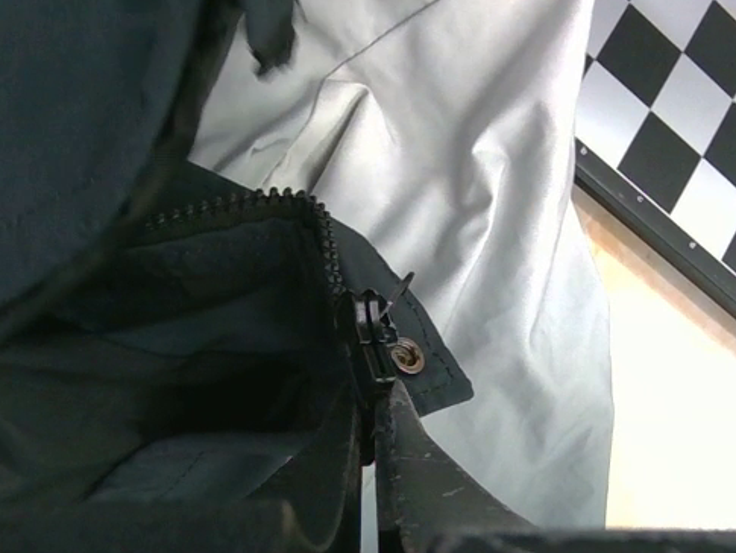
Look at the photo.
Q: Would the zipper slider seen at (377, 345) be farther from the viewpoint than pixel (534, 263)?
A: No
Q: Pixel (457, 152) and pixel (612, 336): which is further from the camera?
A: Pixel (612, 336)
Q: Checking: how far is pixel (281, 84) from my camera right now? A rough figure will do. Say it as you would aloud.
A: Twenty-three centimetres
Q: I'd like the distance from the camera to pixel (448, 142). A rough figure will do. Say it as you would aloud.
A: Twenty-five centimetres
